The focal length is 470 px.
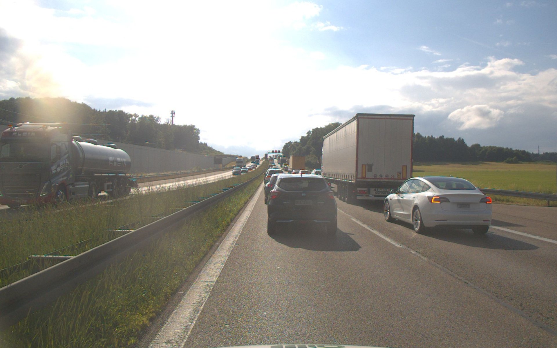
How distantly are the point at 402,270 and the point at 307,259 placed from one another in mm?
1630

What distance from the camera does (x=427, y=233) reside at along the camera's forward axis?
12.0 meters

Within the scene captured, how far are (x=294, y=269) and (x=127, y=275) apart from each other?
3038 millimetres

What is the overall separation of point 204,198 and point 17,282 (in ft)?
33.0

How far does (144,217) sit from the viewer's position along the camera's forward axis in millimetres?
7586

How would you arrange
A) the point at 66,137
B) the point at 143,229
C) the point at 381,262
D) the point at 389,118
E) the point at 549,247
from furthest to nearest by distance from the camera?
the point at 66,137 → the point at 389,118 → the point at 549,247 → the point at 381,262 → the point at 143,229

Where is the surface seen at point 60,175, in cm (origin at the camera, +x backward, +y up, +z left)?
(-2251, -17, 1070)

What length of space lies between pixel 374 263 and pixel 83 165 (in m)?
20.9

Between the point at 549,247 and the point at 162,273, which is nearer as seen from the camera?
the point at 162,273

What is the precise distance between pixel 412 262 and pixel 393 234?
3.55 meters

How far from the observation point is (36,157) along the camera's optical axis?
23603 mm

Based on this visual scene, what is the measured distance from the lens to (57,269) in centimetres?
378

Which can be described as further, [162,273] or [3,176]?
[3,176]

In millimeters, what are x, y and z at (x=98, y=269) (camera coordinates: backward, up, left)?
(-4860, -970, 1911)

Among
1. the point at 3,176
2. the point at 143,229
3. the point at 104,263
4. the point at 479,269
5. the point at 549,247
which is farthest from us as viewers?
the point at 3,176

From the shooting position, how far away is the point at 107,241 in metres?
5.42

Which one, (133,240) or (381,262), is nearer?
(133,240)

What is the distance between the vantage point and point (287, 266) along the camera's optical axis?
780 cm

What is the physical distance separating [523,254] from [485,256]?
3.08 ft

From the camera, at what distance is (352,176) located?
70.9 ft

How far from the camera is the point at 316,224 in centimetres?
1171

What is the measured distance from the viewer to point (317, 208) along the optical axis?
448 inches

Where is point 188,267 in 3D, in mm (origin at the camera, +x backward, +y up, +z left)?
(-7176, -1407, 1452)
